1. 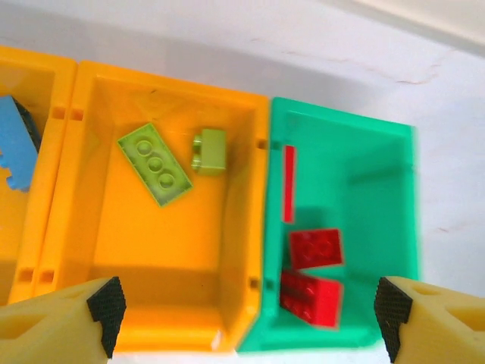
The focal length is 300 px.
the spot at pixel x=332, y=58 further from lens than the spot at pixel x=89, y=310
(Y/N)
Y
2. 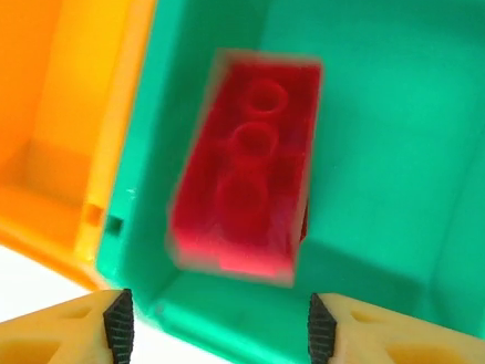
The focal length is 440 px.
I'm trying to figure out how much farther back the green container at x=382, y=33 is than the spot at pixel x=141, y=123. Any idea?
4cm
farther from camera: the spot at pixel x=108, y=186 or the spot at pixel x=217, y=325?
the spot at pixel x=217, y=325
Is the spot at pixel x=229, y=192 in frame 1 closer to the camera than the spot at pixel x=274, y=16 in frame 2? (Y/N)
N
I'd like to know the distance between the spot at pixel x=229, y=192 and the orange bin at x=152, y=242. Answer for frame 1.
7cm
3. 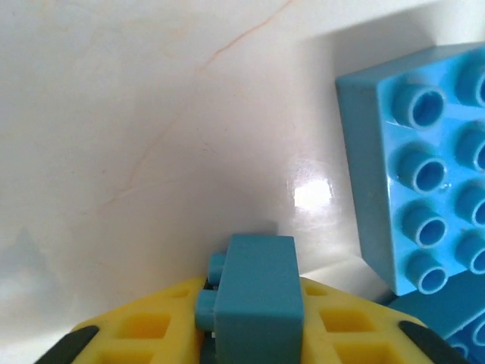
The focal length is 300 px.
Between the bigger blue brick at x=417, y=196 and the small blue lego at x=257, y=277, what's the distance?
4cm
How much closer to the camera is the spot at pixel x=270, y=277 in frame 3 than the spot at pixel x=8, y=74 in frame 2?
14cm
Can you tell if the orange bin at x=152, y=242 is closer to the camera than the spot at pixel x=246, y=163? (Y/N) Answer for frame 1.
N
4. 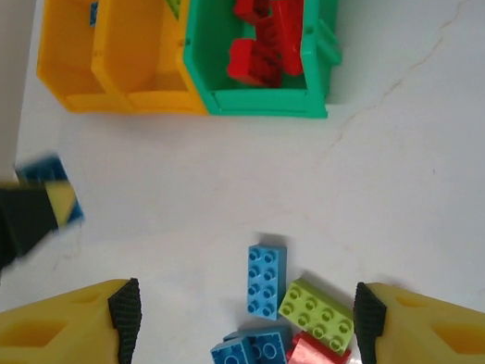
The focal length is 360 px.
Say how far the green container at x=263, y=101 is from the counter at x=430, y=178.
15cm
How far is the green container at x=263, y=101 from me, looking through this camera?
32cm
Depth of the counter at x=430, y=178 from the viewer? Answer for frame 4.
28cm
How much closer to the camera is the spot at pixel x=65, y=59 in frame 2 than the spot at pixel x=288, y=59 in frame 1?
7cm
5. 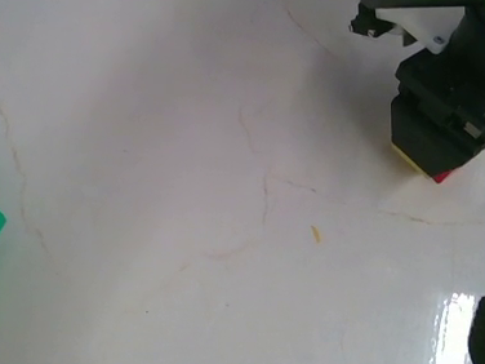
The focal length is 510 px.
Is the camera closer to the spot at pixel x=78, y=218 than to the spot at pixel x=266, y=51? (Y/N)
Y
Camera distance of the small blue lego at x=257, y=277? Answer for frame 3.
7cm
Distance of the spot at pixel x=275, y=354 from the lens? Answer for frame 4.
33cm
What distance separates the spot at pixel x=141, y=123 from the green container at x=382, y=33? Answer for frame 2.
11cm
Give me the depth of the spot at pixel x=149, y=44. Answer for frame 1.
27cm
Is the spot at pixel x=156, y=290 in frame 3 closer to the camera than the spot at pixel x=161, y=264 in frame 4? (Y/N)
Y
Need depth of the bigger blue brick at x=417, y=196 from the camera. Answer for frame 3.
7cm
